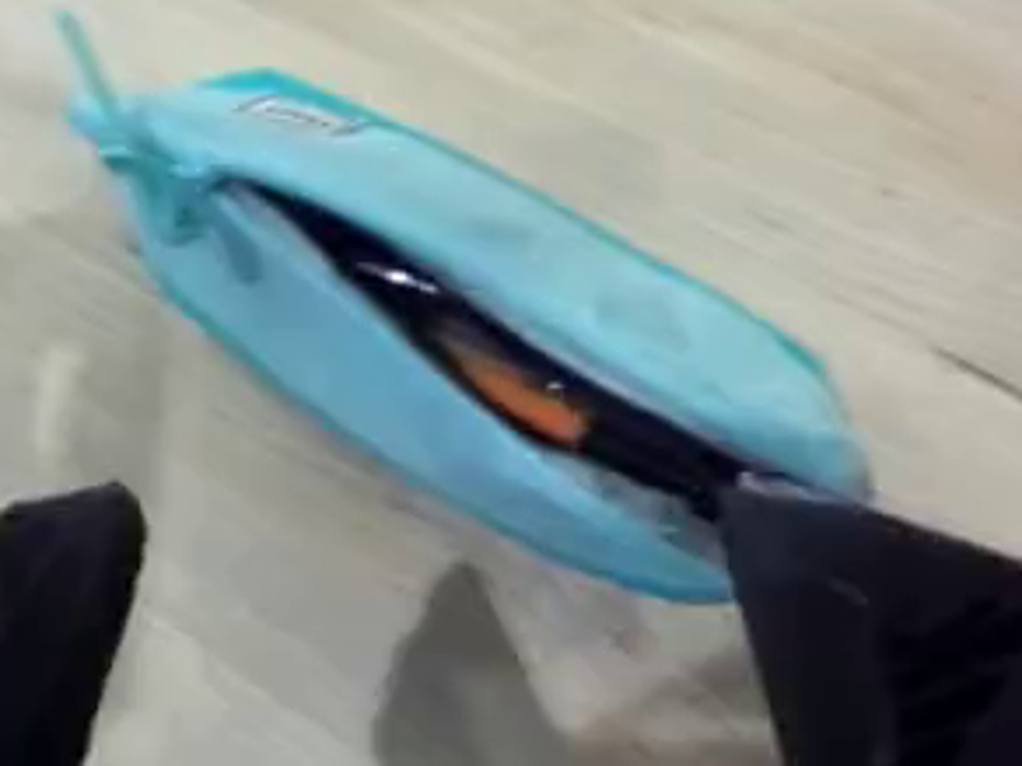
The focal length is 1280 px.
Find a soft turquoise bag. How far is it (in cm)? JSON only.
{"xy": [239, 148], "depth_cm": 30.3}
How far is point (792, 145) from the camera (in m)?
0.37
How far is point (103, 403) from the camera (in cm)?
41.4
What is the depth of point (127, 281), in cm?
42.0
